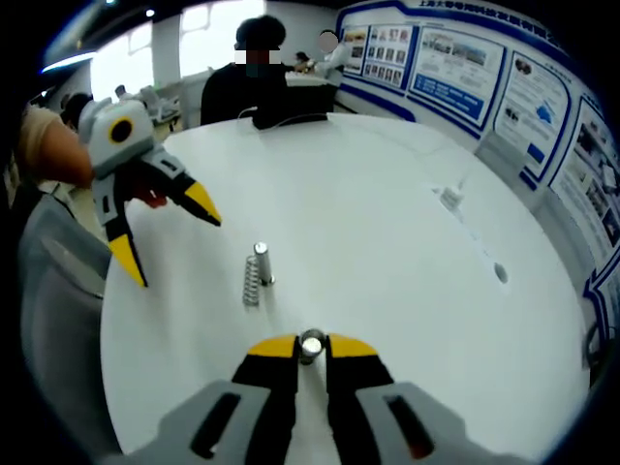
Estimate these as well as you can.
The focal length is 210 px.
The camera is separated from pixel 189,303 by 177 millimeters.
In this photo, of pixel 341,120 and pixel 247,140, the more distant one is pixel 341,120.
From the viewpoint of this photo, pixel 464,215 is 324 millimeters away.
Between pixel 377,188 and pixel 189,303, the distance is 326 millimeters.
